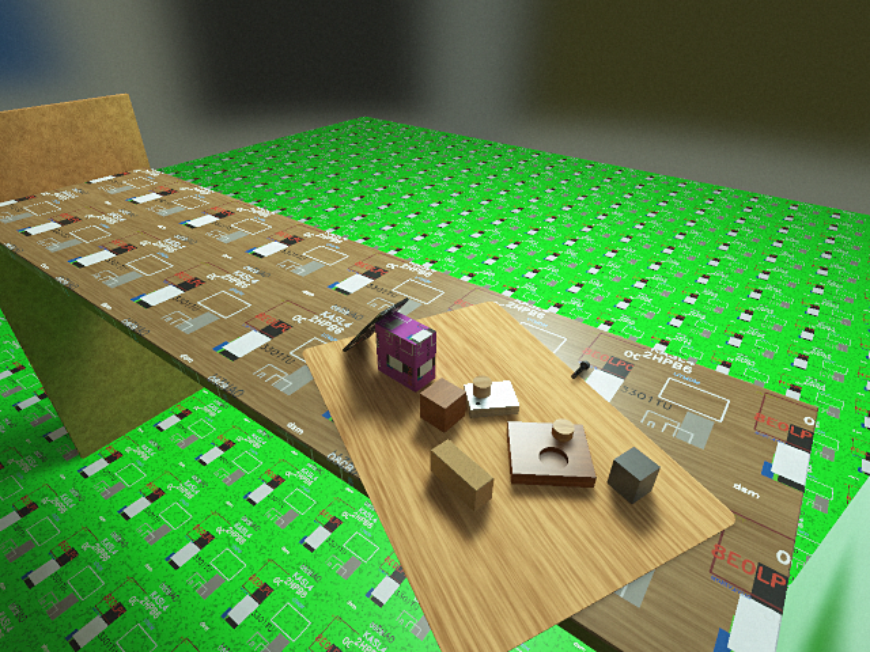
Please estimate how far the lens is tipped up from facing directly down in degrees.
Approx. 56°
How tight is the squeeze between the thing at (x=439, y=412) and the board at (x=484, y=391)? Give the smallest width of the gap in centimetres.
Approx. 0.7 centimetres
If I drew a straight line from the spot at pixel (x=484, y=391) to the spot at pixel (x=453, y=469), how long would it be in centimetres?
Approx. 16.2 centimetres
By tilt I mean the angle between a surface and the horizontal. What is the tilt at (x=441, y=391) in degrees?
Approx. 0°
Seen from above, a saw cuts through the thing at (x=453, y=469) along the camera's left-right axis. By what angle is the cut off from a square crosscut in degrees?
Approx. 41°
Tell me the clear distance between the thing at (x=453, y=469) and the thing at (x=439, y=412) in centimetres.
Approx. 4.9 centimetres
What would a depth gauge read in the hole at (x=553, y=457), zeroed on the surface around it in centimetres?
Approx. 0.9 centimetres
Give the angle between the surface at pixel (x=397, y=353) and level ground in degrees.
Approx. 90°
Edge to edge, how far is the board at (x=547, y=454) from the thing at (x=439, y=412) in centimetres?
Approx. 6.6 centimetres
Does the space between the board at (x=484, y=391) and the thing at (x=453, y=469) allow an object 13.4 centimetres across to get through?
No
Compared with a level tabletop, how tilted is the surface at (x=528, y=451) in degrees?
Approx. 0°
